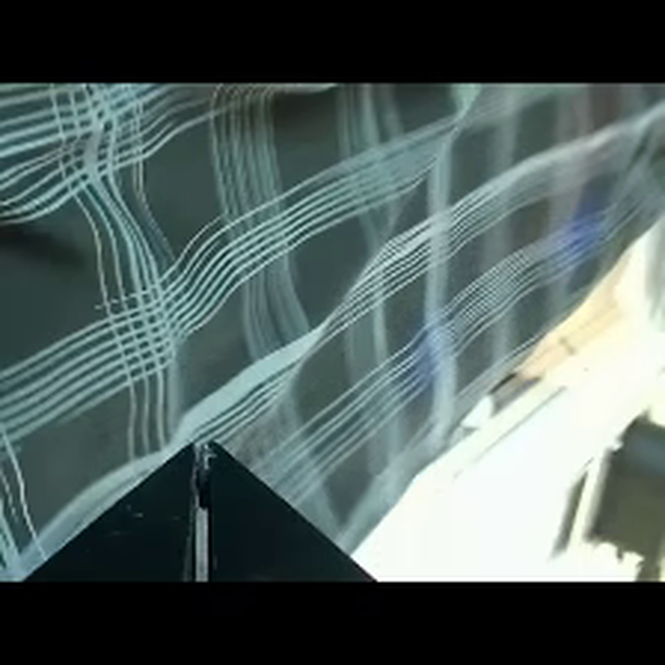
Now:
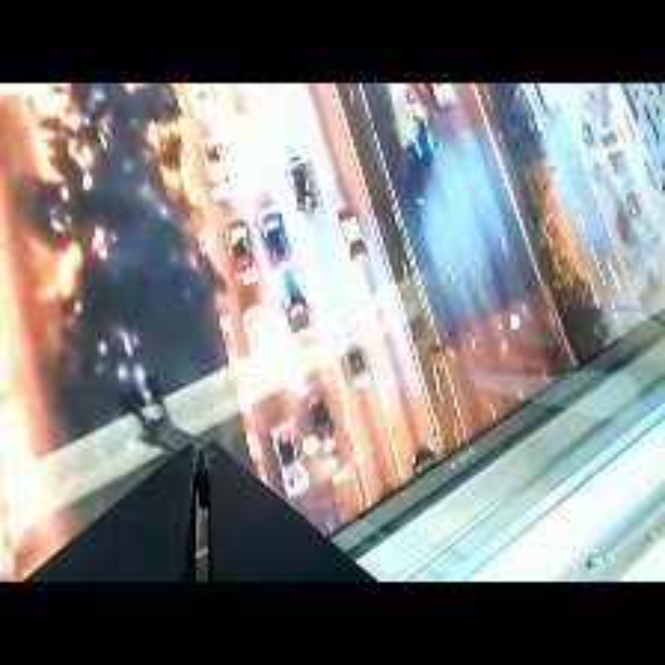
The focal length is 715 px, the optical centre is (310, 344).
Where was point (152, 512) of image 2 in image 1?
on the gripper
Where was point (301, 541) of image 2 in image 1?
on the gripper
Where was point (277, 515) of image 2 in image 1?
on the gripper
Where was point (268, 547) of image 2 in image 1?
on the gripper
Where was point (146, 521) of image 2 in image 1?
on the gripper
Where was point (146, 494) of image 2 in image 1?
on the gripper
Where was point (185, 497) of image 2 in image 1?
on the gripper
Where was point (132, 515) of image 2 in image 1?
on the gripper
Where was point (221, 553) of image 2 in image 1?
on the gripper
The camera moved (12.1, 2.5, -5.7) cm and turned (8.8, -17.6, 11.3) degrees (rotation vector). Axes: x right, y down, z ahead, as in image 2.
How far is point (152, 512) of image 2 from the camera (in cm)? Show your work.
In image 1: it moves with the camera, so can't triangulate
Depth by eye ~ 12.1 cm
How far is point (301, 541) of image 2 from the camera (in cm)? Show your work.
In image 1: it moves with the camera, so can't triangulate
Depth by eye ~ 11.1 cm
